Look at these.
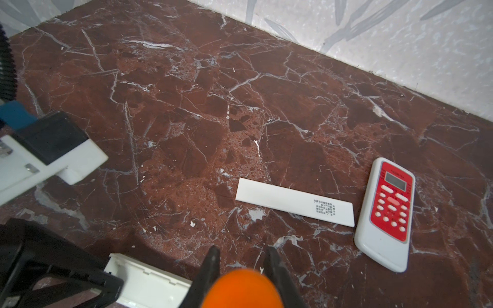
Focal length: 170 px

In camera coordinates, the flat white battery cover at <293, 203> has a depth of 0.222m.
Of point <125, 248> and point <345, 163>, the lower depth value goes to point <125, 248>.
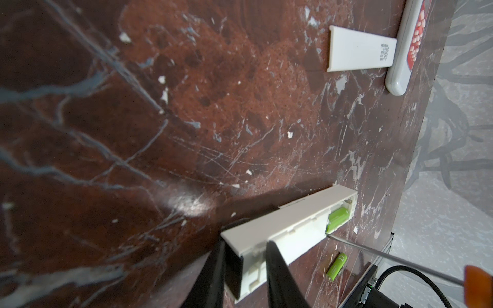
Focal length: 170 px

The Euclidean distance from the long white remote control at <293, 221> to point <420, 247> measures 0.734m.
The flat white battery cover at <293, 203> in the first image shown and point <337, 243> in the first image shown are 0.066m apart.
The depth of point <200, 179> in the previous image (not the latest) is 0.232m.
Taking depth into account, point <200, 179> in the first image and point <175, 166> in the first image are 0.040m apart.
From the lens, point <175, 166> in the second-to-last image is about 0.237m away.
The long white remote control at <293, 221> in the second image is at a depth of 0.112m.
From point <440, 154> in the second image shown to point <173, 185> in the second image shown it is 0.760m.
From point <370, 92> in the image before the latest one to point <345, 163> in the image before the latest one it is 0.179m.
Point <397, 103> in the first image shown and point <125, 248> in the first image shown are 0.491m apart.
